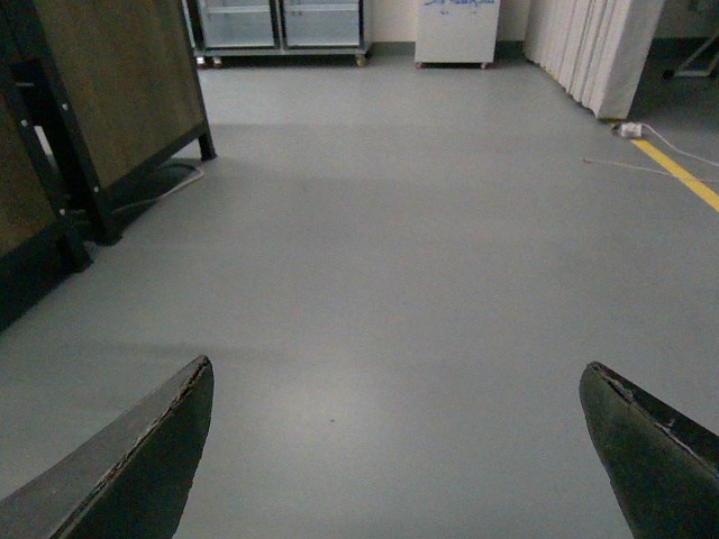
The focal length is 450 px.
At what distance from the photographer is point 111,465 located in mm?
66

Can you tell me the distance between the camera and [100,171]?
3.633 feet

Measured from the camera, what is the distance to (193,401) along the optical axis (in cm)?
8.7

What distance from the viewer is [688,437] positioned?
7.4 cm

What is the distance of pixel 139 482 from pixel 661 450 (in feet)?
0.287

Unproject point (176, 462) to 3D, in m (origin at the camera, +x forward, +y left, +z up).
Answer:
(0.082, 0.034, -0.035)

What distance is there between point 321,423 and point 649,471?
667mm

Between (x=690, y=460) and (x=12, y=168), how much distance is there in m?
1.133

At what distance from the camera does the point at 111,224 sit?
1165 mm

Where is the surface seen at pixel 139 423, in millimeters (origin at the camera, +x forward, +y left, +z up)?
(75, 37, -25)

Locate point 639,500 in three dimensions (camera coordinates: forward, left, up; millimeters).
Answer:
(82, -52, -42)

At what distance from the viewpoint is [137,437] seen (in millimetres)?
72

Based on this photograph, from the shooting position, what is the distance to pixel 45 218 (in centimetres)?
97.0

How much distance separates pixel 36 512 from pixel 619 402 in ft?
0.318

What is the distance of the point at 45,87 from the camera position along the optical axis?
37.43 inches

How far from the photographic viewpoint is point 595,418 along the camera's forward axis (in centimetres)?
9.4

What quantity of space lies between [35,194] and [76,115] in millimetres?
218

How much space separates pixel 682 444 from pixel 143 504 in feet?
0.292
